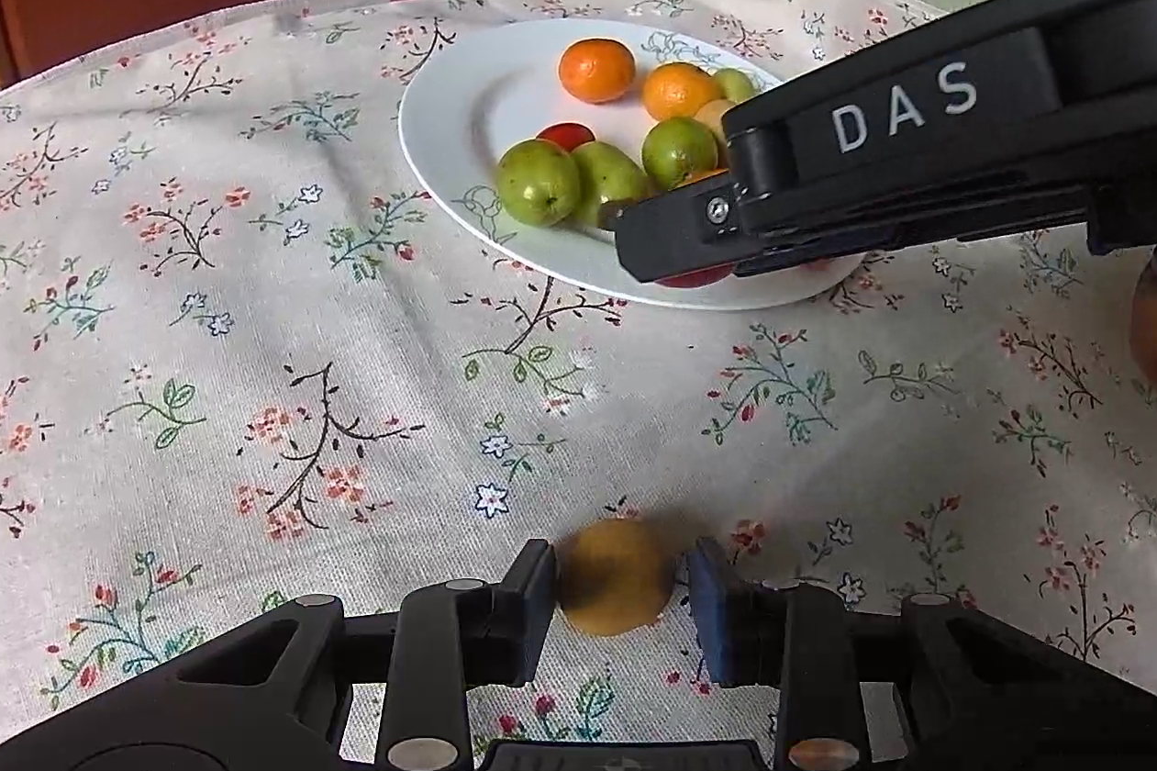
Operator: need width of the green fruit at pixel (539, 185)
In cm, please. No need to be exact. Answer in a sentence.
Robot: The green fruit at pixel (539, 185) measures 3 cm across.
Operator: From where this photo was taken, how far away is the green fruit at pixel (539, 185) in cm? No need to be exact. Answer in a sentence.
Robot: The green fruit at pixel (539, 185) is at a depth of 21 cm.
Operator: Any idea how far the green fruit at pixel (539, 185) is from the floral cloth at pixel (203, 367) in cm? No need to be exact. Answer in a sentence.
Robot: The direct distance between the green fruit at pixel (539, 185) and the floral cloth at pixel (203, 367) works out to 12 cm.
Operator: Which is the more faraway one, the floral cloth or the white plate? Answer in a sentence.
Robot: As for the floral cloth and the white plate, the farther away is the white plate.
